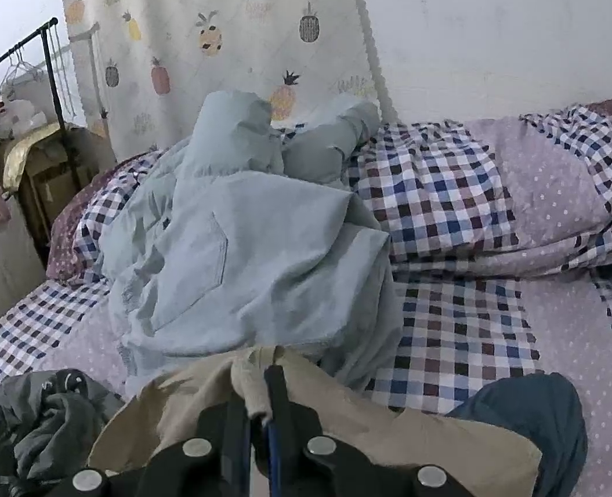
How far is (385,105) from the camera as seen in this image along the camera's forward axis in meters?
1.058

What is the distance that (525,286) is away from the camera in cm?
69.0

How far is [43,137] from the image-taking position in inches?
43.88

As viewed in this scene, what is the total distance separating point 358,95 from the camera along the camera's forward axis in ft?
3.478

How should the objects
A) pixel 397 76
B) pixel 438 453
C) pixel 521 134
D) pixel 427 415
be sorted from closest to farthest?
pixel 438 453, pixel 427 415, pixel 521 134, pixel 397 76

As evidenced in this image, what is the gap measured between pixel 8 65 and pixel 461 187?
1857mm

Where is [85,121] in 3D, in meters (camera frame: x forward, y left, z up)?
(1.307, 0.954, 0.600)

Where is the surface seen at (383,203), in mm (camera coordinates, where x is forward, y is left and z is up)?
(713, -157, 92)

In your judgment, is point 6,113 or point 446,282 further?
point 6,113

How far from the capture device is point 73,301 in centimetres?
78.0

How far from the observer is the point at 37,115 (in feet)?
4.065

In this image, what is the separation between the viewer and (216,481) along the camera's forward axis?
0.065 metres

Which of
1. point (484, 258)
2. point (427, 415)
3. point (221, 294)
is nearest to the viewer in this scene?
point (427, 415)

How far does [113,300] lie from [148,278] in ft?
0.409

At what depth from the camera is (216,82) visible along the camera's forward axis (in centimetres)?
114.8

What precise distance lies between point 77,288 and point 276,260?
0.693 meters

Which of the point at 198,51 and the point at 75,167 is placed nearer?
the point at 198,51

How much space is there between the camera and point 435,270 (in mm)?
712

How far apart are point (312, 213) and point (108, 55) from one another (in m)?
1.273

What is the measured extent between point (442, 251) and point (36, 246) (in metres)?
1.485

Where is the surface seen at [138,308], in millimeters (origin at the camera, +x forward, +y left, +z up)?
(557, 285, -99)

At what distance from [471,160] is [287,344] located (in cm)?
58.2
